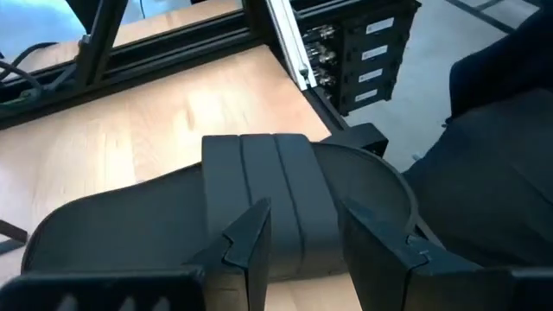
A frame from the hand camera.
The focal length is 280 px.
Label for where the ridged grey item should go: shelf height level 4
(1) What is the Euclidean distance between the spot at pixel (182, 117) and the spot at (278, 177)?
Solution: 0.169 m
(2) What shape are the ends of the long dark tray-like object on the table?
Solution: Rounded
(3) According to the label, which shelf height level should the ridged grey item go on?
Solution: It should go on shelf height level 4.
(4) Estimate the camera's range to the spot at pixel (420, 64).
Solution: 1.576 m
(5) If I'm looking through this camera, how far away is the spot at pixel (495, 18)?
Solution: 1.804 m
(6) Depth reading at the spot at (278, 177)?
Solution: 0.152 m
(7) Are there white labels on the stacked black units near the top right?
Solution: Yes, there are.
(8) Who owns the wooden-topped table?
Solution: The photo can't show that.
